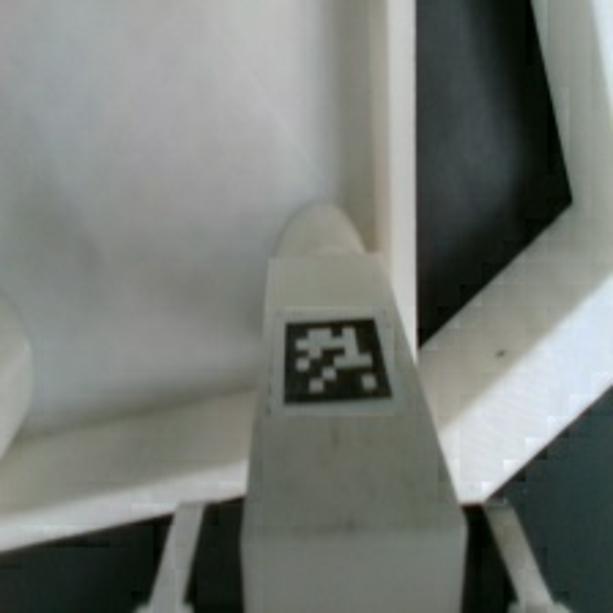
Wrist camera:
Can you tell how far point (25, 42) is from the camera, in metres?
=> 0.125m
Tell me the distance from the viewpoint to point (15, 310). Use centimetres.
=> 14.4cm
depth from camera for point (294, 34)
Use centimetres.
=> 13.0cm
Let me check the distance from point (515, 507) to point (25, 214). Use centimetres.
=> 18.7cm
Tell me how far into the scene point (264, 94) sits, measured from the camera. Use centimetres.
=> 13.3cm
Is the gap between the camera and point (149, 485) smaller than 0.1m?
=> nope
